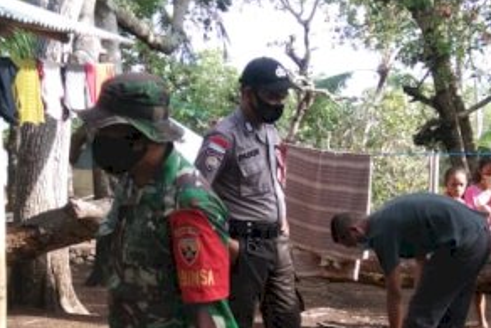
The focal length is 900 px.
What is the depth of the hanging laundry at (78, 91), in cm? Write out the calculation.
Edges: (72, 65), (78, 112)
True span ≈ 39.7 cm
Span in the image = sqrt((78 - 72)^2 + (112 - 65)^2) = 47 px
Distance from the camera = focal length * true span / span in the image = 900 * 39.7 / 47 = 760.2 cm
